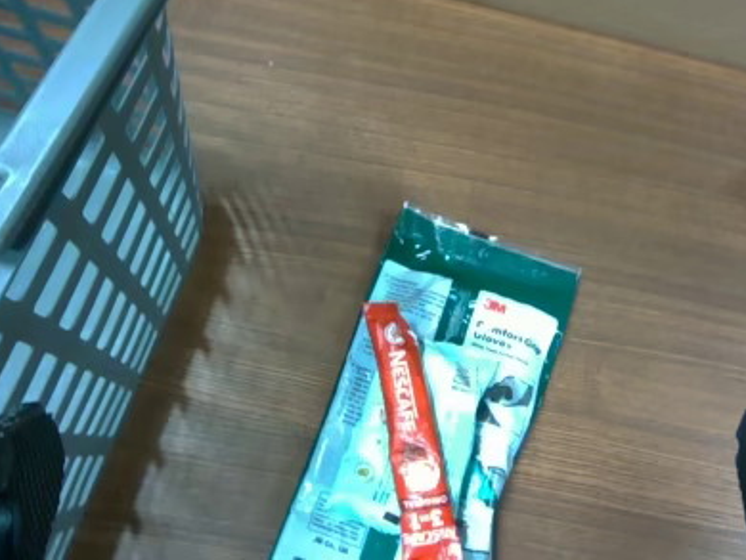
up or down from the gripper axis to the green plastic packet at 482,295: down
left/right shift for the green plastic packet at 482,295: right 4.6 cm
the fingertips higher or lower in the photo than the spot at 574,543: higher
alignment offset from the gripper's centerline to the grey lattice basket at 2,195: left 10.0 cm, up 1.1 cm
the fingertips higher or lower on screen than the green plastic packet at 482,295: lower
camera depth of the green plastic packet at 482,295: 43.4 cm
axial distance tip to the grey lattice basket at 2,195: 6.6 cm
